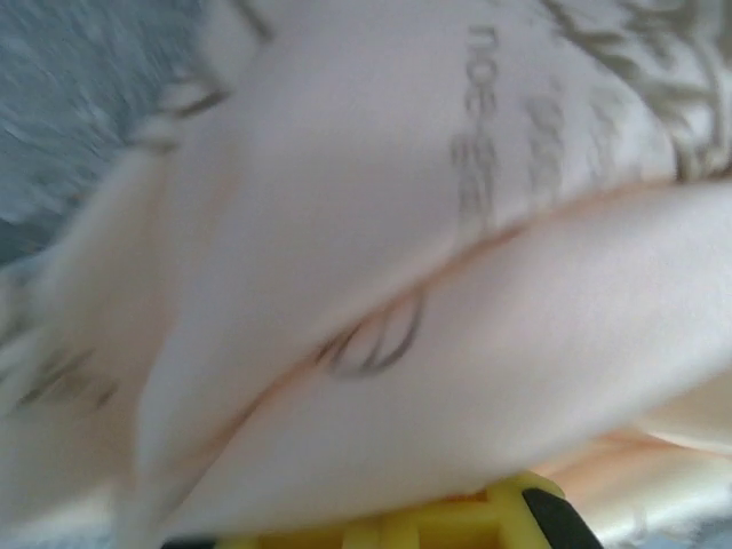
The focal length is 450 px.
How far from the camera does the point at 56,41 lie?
96 millimetres

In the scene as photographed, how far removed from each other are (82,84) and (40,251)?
0.126 ft

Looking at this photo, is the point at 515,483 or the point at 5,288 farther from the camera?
the point at 5,288

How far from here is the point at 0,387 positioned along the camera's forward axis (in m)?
0.103

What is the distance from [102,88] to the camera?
100 mm

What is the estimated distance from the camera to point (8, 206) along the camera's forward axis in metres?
0.096

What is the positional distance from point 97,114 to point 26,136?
0.015m

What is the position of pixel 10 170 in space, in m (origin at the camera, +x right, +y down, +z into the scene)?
(-0.078, -0.022, 0.096)

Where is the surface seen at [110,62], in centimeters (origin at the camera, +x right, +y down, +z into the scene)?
(-5.9, -4.8, 10.0)

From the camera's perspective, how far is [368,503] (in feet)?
0.197

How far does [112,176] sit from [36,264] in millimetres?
27

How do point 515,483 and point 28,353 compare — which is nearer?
point 515,483

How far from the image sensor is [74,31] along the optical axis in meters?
0.097

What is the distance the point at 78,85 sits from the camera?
98 millimetres

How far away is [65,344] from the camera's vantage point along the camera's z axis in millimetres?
108

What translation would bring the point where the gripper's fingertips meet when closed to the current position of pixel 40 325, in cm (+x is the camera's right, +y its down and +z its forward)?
(-8.0, -2.3, 1.3)

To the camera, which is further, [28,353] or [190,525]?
[28,353]

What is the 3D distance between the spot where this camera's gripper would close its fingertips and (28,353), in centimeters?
8.5

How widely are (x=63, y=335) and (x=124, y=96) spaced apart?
0.059 m

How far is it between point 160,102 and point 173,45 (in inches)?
0.54

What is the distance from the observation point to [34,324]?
10.5cm

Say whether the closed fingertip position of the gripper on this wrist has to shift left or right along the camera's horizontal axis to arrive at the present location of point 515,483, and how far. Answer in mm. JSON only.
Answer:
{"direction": "right", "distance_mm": 19}

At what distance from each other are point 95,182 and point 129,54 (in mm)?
30

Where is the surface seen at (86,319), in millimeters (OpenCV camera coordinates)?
(-70, 11, 109)
